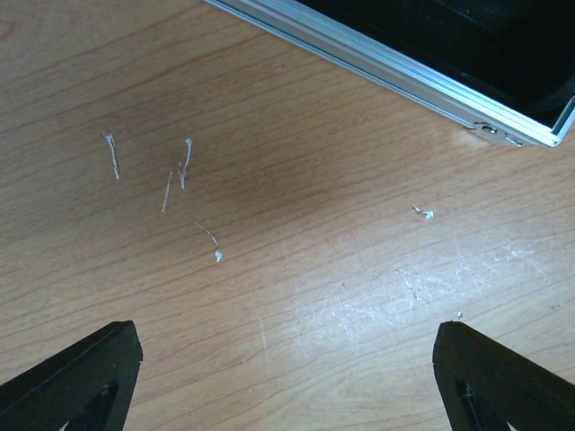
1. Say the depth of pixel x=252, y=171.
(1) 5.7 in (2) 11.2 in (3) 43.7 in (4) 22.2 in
(1)
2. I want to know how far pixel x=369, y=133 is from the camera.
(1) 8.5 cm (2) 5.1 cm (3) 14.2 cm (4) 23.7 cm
(3)
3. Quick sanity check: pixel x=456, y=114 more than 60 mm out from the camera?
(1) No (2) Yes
(2)
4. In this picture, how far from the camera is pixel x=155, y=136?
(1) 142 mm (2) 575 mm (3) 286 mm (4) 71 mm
(1)
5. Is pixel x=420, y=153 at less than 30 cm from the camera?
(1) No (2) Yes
(2)
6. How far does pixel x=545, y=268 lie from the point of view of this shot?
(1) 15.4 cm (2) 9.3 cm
(1)
